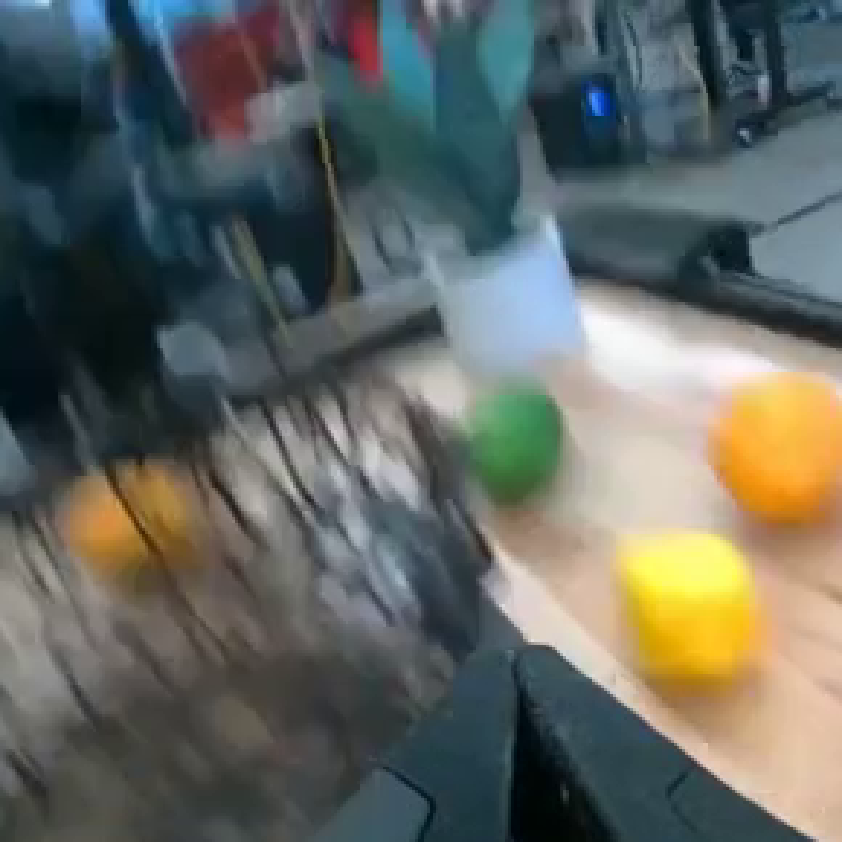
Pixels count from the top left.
**Of the lime at (x=518, y=434) or the orange fruit at (x=785, y=451), which would a left-moving sweep hit last? Return JSON.**
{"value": "the lime"}

**Rotating the picture 90 degrees counterclockwise, which would sit farther left, the lime at (x=518, y=434) or the yellow fruit at (x=686, y=585)? Return JSON.**
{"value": "the lime"}

**Would a camera move just long enough to touch the lime at (x=518, y=434) be too short to touch the yellow fruit at (x=686, y=585)? Return JSON.**
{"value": "no"}

**To pass between the yellow fruit at (x=686, y=585) and the lime at (x=518, y=434) without going around either, which side of the lime at (x=518, y=434) should the fingers skim past, left or right? Return JSON.**
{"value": "right"}

**To bring the orange fruit at (x=785, y=451) to the middle of the view, should the viewport pan right or left? Return JSON.**
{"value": "right"}

